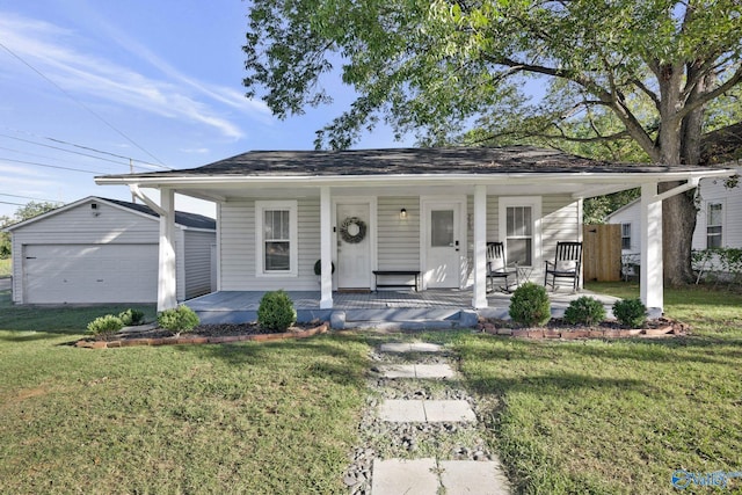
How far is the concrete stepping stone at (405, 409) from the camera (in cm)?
313.5
